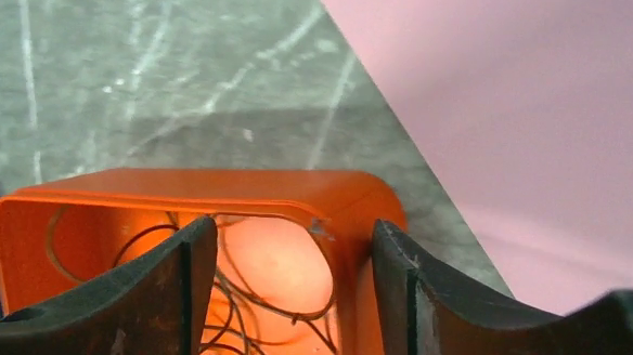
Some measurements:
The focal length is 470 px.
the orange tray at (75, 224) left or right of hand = Left.
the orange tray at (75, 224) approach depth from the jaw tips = 57 millimeters.
